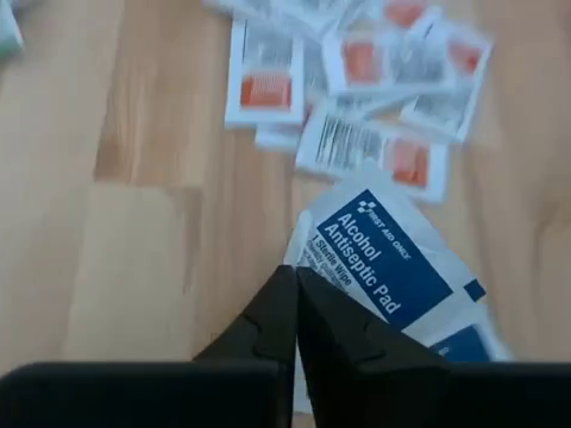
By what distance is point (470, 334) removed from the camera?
14.4cm

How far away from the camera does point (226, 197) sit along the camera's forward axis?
5.97 inches

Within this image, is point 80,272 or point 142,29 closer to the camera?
point 80,272

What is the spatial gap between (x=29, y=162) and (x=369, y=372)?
149 millimetres

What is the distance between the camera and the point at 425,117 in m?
0.177

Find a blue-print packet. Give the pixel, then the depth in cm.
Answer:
[383,268], 14.3 cm

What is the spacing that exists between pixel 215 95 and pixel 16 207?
91 mm

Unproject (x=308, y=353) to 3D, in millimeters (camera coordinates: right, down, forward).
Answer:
(5, 31, 87)

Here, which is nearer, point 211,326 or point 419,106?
point 211,326

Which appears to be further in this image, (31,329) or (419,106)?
(419,106)

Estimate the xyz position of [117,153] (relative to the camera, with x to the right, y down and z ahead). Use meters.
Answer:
(-0.068, -0.024, 0.151)

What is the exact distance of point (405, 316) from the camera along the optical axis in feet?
0.458

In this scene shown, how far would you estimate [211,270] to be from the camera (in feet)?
0.464

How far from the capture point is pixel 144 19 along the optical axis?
6.82 inches

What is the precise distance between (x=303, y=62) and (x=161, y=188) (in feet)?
0.278

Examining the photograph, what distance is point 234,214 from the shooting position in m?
0.150

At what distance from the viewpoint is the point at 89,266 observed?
13.5 centimetres

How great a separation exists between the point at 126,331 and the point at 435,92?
165 millimetres
